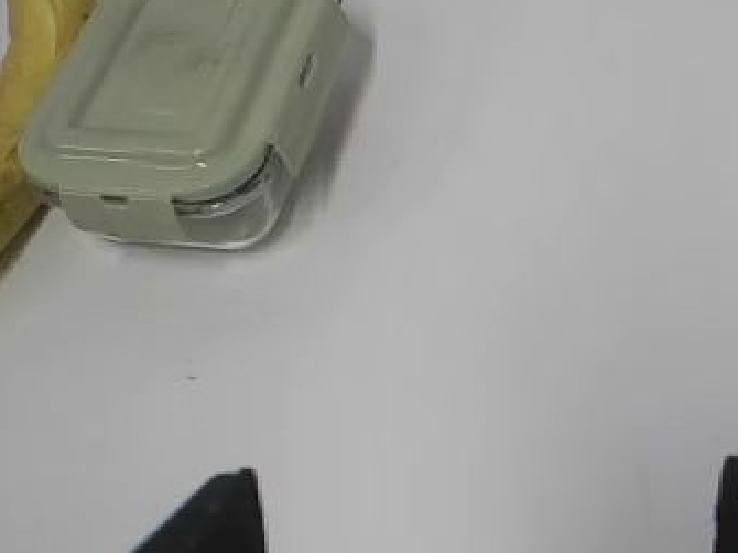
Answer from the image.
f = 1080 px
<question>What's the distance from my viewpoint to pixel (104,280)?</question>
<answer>approx. 46.3 centimeters</answer>
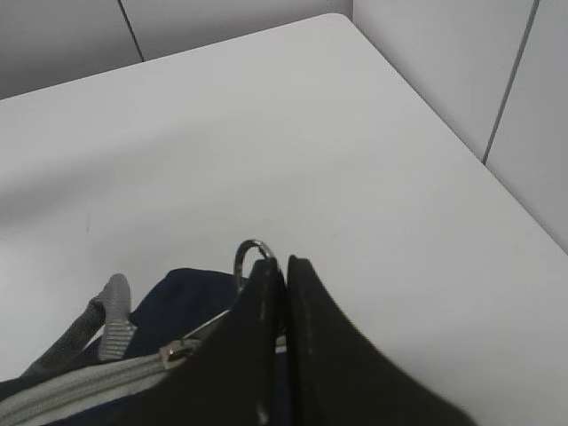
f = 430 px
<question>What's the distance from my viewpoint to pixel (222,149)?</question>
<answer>approx. 55.3 centimeters</answer>
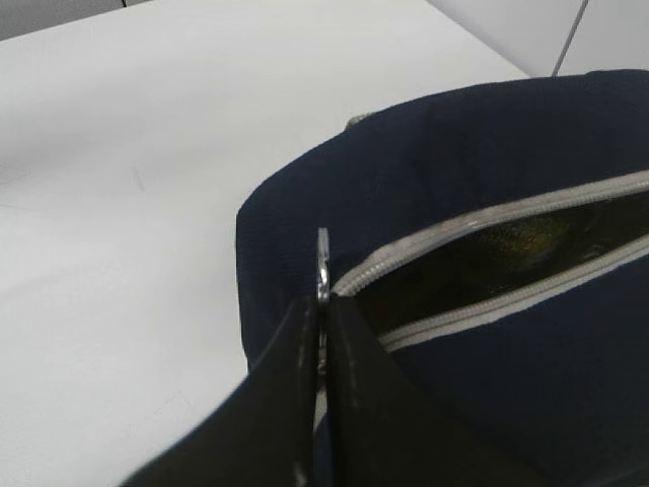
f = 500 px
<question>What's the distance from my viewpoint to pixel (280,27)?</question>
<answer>approx. 64.5 centimeters</answer>
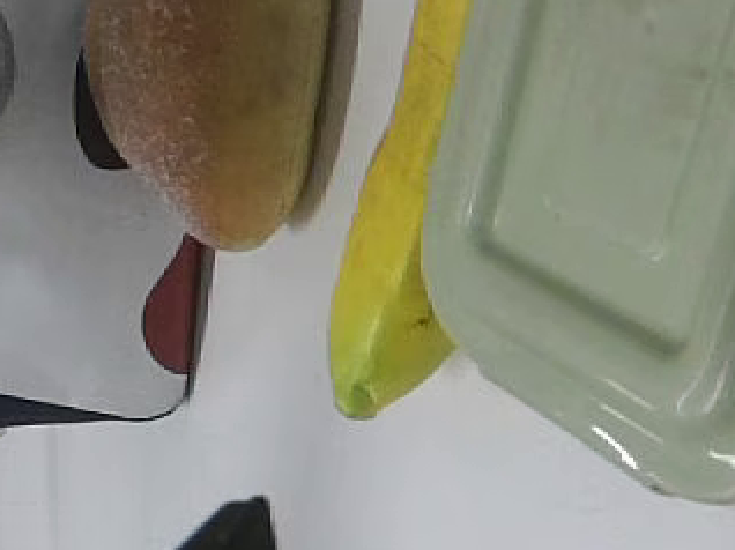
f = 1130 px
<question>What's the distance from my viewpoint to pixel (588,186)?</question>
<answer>approx. 19.0 centimeters</answer>
